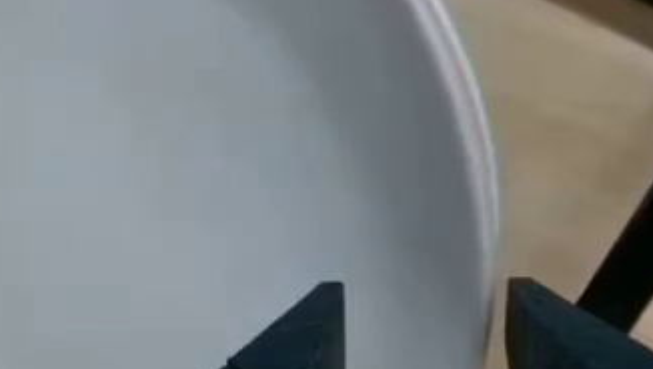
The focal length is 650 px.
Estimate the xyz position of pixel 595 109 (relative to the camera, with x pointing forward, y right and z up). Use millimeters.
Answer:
(149, 63, 18)

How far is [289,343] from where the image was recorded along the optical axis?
0.080 m

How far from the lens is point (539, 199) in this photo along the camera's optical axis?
158 mm

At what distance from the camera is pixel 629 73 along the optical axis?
0.144 meters

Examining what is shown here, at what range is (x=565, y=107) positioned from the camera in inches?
5.96

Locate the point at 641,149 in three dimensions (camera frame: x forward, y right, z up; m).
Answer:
(0.146, 0.073, 0.008)

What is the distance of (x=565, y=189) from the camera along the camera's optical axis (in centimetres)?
15.5

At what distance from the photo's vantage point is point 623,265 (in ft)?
0.396

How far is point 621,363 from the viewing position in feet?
0.238

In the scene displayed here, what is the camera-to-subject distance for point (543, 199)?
15.7cm

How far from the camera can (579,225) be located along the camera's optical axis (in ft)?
0.507

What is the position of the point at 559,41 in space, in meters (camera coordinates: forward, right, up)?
(0.149, 0.055, 0.033)

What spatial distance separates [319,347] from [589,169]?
0.099 meters
